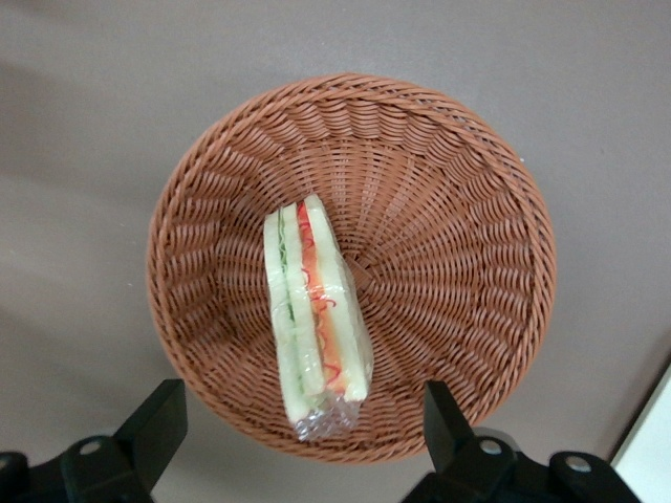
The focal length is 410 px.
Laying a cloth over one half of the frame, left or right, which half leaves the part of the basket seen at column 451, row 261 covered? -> right
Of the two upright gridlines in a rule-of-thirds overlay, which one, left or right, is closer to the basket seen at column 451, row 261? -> right
